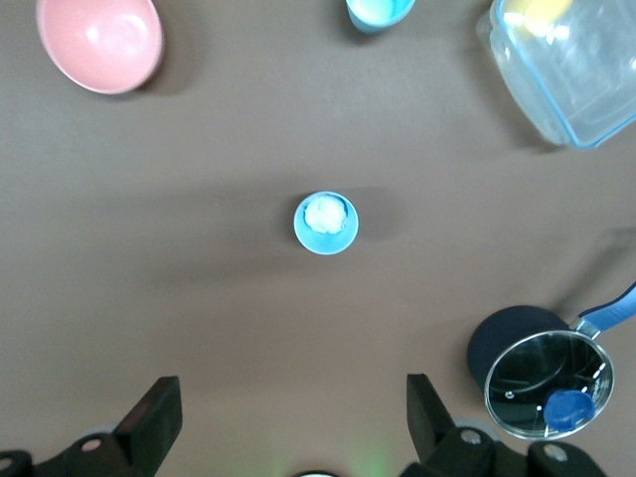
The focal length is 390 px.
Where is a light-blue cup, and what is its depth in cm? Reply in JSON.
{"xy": [372, 15], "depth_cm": 46.8}
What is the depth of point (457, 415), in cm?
63.6
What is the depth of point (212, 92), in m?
0.500
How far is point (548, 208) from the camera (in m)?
0.537
